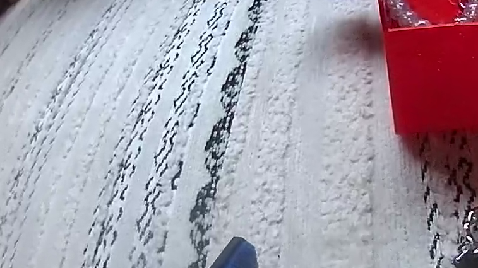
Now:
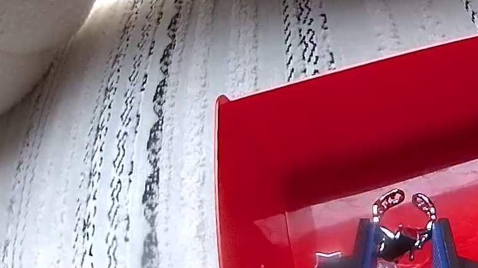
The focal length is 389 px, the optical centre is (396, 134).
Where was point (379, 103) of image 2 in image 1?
out of view
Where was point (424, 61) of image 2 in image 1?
out of view
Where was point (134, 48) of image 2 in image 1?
out of view
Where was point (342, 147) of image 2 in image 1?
out of view
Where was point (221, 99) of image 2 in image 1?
out of view
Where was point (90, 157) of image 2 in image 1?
out of view
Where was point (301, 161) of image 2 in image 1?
out of view
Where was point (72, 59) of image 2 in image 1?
out of view
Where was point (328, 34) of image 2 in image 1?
out of view
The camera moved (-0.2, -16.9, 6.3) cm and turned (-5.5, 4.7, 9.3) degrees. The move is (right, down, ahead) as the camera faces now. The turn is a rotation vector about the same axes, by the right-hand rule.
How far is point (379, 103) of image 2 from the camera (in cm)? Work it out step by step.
Same point in image 1: out of view, so can't triangulate
Depth by eye ≈ 14.4 cm
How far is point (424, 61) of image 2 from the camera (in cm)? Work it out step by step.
Same point in image 1: out of view, so can't triangulate
Depth by eye ≈ 13.5 cm
